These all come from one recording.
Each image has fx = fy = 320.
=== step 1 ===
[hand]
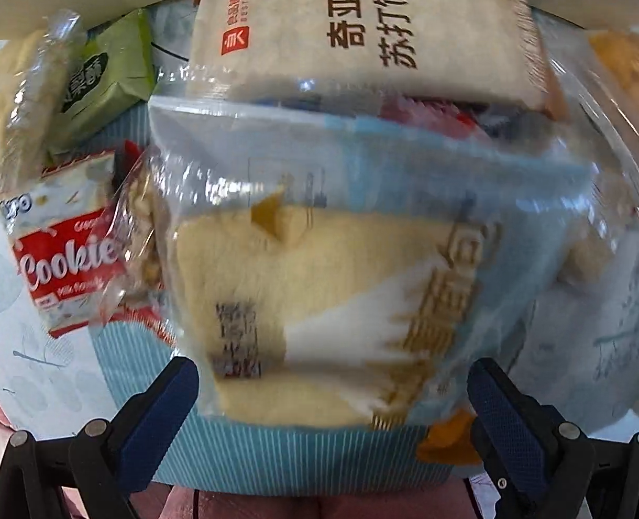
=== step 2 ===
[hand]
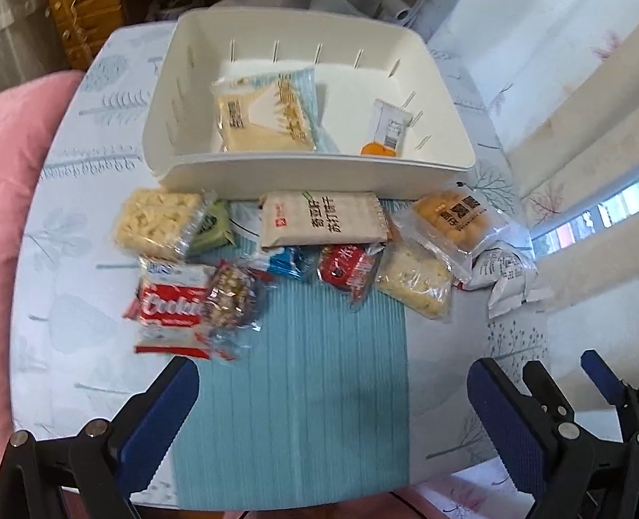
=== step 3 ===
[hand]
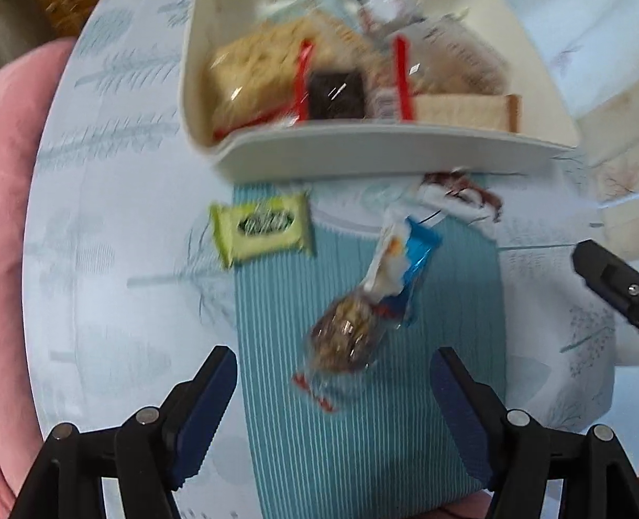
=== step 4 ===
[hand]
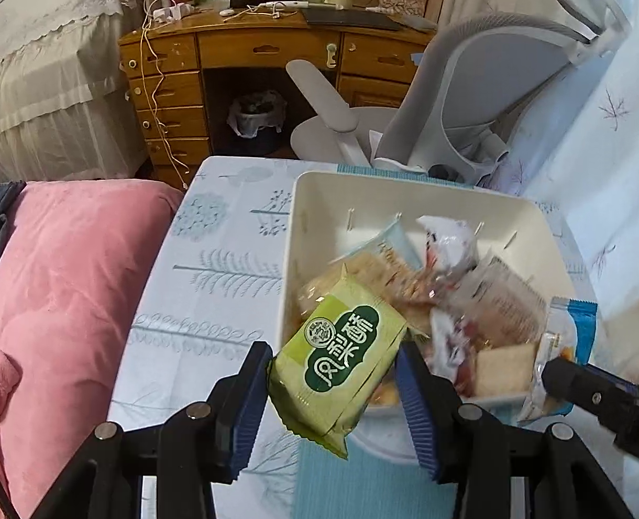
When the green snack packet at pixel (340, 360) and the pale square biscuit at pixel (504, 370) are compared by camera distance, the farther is the pale square biscuit.
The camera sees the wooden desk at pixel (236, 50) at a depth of 0.902 metres.
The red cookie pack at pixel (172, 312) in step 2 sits 0.262 metres from the camera.
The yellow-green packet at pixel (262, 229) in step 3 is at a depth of 0.222 metres.
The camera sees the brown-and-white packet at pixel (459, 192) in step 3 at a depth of 0.254 metres.
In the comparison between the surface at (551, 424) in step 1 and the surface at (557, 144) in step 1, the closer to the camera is the surface at (551, 424) in step 1.
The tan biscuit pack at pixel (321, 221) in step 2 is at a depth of 0.313 metres.
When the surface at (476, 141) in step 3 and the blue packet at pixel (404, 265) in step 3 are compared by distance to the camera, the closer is the surface at (476, 141) in step 3.
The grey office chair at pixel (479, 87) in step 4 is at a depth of 0.446 metres.
